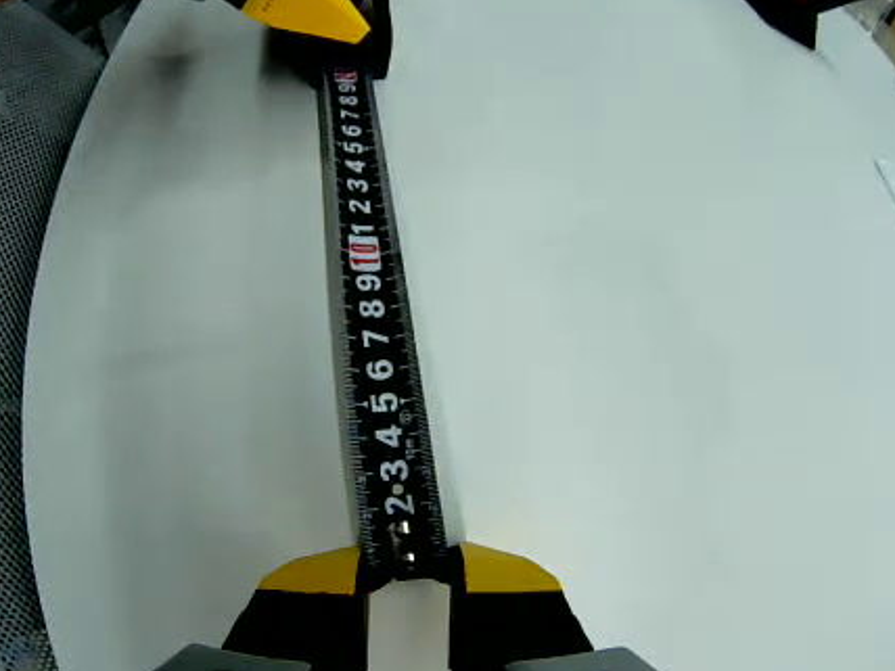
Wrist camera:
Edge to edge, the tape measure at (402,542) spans 2.1 centimetres.
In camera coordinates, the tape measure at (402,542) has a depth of 10.7 centimetres.
